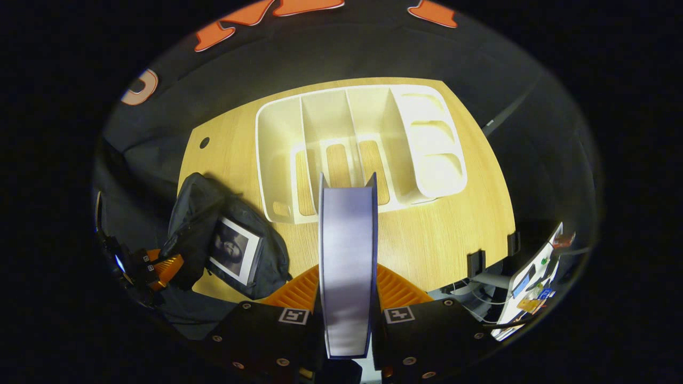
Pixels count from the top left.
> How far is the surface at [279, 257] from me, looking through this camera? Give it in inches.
13.9 in
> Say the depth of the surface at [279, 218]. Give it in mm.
305 mm
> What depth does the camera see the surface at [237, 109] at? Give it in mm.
479 mm
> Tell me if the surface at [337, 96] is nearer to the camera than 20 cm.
nope
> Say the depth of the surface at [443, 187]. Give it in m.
0.237 m
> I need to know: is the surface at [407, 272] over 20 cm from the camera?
yep
